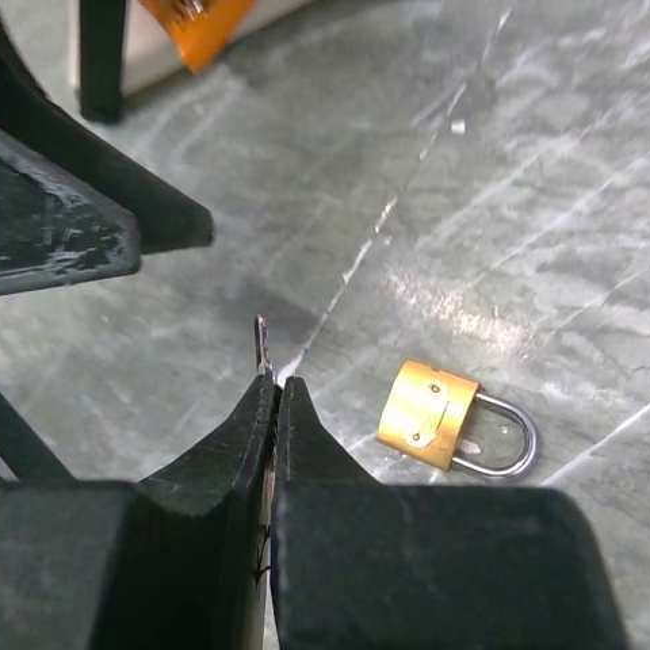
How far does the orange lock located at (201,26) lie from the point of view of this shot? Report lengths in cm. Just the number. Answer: 27.2
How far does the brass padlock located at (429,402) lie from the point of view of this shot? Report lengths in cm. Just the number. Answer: 20.8
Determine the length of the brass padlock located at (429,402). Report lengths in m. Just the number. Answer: 0.059
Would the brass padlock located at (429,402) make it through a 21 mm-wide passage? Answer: No.
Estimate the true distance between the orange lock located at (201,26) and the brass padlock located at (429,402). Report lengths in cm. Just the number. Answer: 21.9
